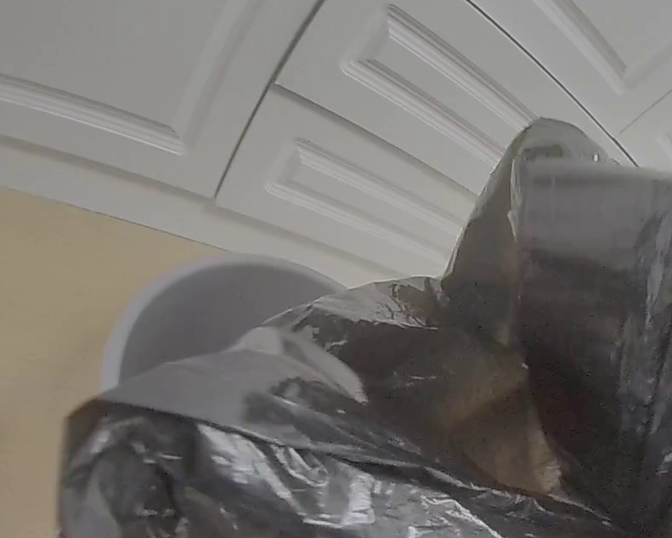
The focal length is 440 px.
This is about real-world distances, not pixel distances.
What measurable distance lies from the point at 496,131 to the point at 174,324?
43.3 centimetres

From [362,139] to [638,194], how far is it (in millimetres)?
505

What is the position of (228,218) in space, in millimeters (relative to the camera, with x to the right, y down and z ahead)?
(-148, -72, 644)

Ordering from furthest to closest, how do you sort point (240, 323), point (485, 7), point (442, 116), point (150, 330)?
point (442, 116) > point (485, 7) > point (240, 323) > point (150, 330)

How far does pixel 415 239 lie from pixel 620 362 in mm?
611

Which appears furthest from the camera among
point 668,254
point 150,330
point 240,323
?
point 240,323

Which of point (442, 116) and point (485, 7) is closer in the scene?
point (485, 7)

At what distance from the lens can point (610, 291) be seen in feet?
0.253

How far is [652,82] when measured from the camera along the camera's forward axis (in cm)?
48.0

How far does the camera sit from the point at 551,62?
0.480m

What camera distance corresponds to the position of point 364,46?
47.6cm

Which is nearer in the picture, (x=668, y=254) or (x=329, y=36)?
(x=668, y=254)

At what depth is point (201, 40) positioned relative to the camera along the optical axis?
47.3 cm

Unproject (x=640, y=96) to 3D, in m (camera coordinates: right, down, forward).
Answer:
(0.373, -0.258, 0.496)

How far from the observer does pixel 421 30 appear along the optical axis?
46.1 centimetres

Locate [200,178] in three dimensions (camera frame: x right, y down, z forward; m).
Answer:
(-0.172, -0.116, 0.592)

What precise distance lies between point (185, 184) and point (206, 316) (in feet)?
0.991

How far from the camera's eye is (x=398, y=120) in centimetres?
53.6

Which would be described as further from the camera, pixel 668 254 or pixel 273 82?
pixel 273 82

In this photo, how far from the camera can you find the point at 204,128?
0.546m

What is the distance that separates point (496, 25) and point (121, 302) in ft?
1.720

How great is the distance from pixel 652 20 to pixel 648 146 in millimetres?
192

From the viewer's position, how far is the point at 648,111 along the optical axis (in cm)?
50.8
